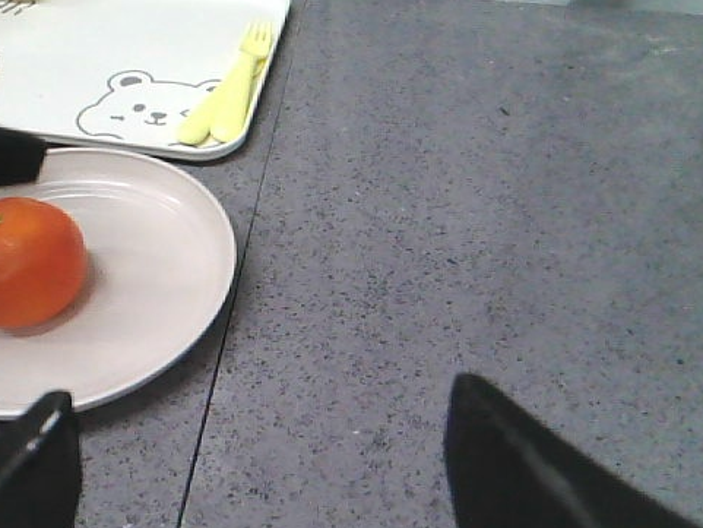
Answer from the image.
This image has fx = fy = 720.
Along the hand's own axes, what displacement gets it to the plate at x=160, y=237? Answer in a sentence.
The gripper should go 6.4 cm to the left, 8.1 cm down and 31.0 cm forward.
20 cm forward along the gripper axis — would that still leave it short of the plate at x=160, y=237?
yes
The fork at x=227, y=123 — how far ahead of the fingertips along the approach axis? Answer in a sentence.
The forward distance from the fingertips along the gripper's axis to the fork at x=227, y=123 is 40.9 cm.
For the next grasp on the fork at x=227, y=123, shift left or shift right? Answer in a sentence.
Compared with the jaws, the fork at x=227, y=123 is off to the left.
